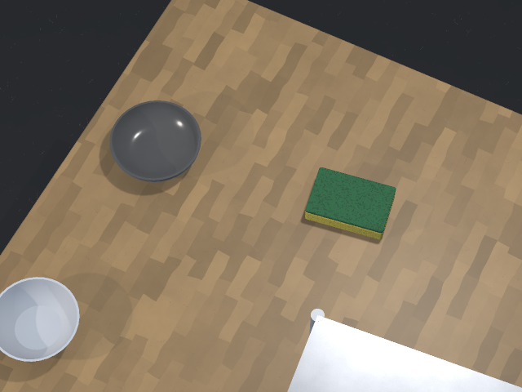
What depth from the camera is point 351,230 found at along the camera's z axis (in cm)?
173.7

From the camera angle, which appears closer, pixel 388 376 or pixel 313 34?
pixel 388 376

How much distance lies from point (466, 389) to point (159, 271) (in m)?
0.560

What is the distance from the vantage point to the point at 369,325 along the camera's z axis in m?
1.679

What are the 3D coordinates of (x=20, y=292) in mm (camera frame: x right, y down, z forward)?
(-323, 130, 1684)

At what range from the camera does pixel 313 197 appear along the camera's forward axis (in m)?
1.737

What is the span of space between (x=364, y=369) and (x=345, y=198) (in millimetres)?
465

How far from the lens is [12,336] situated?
5.482 ft

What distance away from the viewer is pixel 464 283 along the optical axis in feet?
5.594

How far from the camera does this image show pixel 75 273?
171.9cm

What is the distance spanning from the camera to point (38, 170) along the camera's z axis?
279.6cm

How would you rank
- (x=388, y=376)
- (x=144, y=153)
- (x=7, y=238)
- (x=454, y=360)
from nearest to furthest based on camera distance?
1. (x=388, y=376)
2. (x=454, y=360)
3. (x=144, y=153)
4. (x=7, y=238)

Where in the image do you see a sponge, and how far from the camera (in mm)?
(350,202), 1733 mm

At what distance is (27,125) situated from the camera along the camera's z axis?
285.0 cm

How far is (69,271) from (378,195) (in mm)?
439

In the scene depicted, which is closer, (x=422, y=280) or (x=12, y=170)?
(x=422, y=280)

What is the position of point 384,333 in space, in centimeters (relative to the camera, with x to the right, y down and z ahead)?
(16.5, 18.4, 167.3)

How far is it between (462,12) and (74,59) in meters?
0.924
